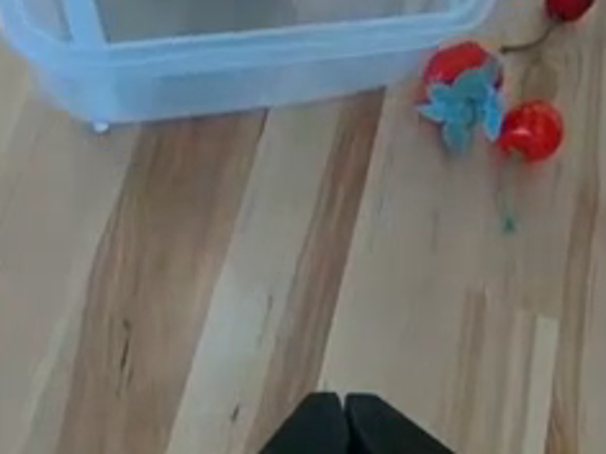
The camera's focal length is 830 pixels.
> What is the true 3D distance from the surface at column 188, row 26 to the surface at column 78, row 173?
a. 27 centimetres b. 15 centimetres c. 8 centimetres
c. 8 centimetres
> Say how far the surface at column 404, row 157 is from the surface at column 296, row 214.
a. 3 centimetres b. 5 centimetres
b. 5 centimetres
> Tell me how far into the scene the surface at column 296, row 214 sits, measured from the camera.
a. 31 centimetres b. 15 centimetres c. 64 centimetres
a. 31 centimetres
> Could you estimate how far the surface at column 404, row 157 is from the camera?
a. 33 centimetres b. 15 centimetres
a. 33 centimetres
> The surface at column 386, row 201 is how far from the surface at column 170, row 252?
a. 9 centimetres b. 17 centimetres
a. 9 centimetres
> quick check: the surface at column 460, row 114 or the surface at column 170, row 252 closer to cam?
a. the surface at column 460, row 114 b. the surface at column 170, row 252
b. the surface at column 170, row 252
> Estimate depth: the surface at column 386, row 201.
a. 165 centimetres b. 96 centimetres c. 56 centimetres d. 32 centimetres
d. 32 centimetres
